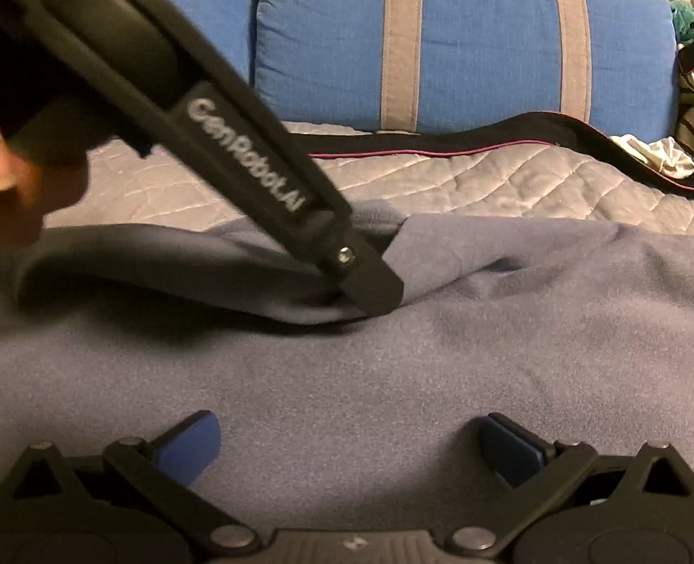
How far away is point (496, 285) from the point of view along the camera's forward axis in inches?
7.13

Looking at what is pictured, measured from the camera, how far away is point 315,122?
1.617ft

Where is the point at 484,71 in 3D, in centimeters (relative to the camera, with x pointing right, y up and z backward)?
(16.2, 25.5, -43.0)

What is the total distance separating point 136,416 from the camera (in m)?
0.123

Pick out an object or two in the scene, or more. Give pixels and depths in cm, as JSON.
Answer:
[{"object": "grey-blue fleece", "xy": [465, 343], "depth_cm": 15.6}, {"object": "blue cushion", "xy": [465, 31], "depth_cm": 41.6}]

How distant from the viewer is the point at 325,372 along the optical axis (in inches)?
5.50

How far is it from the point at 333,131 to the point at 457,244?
0.334 m

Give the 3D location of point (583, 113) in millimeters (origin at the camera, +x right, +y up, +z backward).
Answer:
(294, 220, -427)

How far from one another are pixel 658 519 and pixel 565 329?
4.94 inches

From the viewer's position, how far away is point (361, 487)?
0.359 ft

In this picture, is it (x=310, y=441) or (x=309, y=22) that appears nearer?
(x=310, y=441)

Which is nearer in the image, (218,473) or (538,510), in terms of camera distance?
(538,510)

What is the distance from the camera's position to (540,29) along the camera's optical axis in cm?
39.9

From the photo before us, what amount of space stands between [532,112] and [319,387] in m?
0.432

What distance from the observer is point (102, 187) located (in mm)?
363

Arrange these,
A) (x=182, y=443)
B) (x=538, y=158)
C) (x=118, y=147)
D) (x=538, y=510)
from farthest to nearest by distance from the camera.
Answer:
(x=118, y=147)
(x=538, y=158)
(x=182, y=443)
(x=538, y=510)

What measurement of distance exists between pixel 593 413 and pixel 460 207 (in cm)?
23.1

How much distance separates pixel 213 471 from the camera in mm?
112
